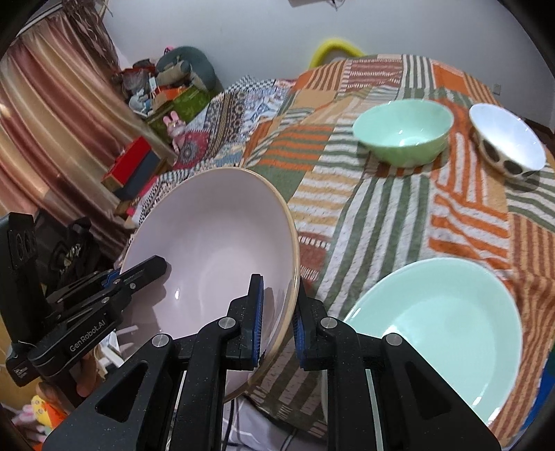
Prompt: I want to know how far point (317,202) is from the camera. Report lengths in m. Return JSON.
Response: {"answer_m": 0.271}

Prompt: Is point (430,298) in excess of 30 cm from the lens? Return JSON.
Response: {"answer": false}

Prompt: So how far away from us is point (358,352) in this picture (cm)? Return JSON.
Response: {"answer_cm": 5.9}

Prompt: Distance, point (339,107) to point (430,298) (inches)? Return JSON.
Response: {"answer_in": 16.6}

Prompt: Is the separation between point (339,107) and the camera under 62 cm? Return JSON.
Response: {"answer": true}

